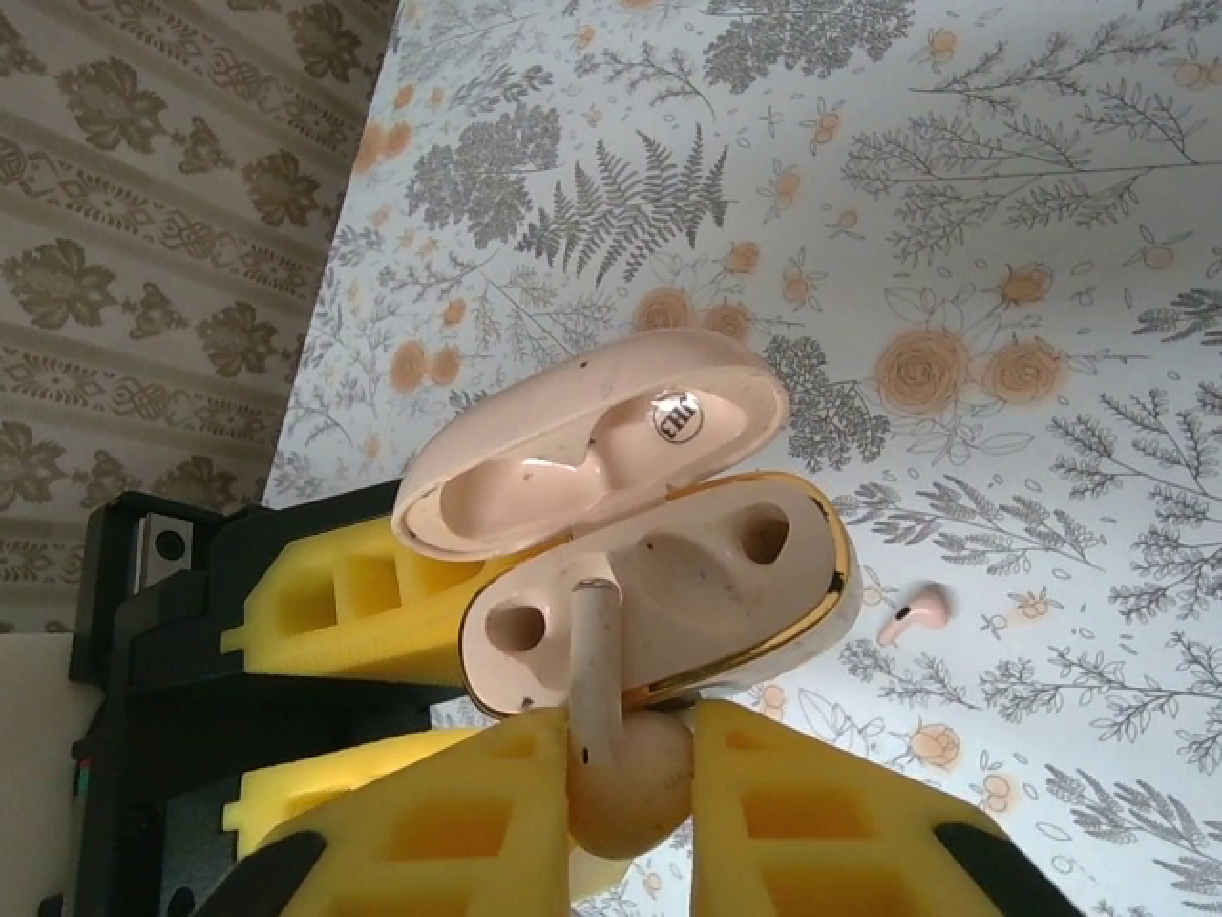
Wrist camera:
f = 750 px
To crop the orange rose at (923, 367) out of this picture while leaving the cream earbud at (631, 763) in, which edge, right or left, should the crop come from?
right

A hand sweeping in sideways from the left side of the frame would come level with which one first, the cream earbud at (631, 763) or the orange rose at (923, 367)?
the cream earbud

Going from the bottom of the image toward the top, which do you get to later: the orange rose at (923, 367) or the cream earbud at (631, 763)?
the orange rose

